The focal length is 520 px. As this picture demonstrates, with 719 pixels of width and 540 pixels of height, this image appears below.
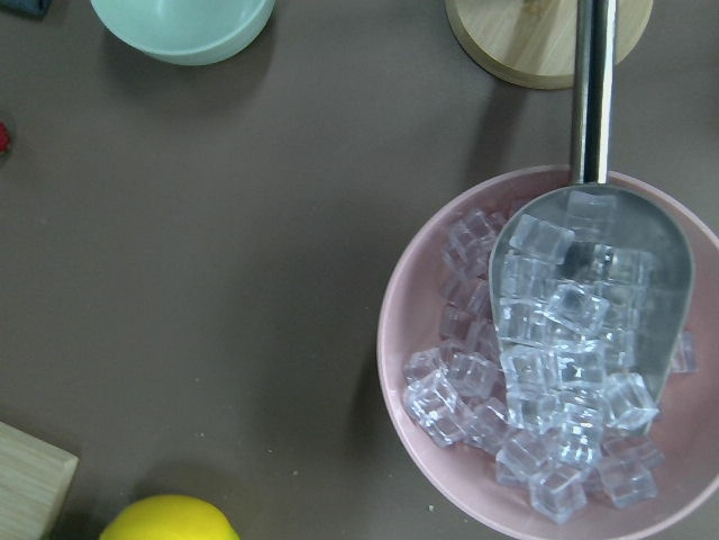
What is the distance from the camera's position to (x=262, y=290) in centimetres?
38.7

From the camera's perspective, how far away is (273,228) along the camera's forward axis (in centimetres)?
39.0

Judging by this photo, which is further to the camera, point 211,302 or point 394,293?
point 211,302

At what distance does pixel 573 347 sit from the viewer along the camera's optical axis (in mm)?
281

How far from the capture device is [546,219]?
0.939ft

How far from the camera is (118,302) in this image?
0.39m

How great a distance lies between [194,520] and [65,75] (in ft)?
1.14

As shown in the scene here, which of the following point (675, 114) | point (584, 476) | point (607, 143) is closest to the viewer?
point (607, 143)

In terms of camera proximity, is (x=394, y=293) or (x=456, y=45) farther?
(x=456, y=45)

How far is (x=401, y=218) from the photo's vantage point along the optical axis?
15.12 inches

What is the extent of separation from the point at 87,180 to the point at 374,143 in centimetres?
22.4

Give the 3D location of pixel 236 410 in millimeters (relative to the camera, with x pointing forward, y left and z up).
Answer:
(381, 91, -104)

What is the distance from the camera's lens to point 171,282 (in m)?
0.39

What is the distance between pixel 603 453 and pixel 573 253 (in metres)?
0.12

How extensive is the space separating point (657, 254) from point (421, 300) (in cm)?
13.8

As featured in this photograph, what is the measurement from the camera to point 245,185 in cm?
39.4

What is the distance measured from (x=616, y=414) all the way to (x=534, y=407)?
0.04 m

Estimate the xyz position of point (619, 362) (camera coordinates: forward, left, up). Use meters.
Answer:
(0.283, -0.141, -0.051)

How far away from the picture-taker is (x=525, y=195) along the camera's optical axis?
29.9 cm

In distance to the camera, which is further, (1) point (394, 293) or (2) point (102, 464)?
(2) point (102, 464)

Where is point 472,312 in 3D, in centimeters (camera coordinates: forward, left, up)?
(34.2, -7.3, -2.9)

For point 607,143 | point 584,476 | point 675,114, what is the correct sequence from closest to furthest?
1. point 607,143
2. point 584,476
3. point 675,114

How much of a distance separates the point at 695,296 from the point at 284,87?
31.3cm
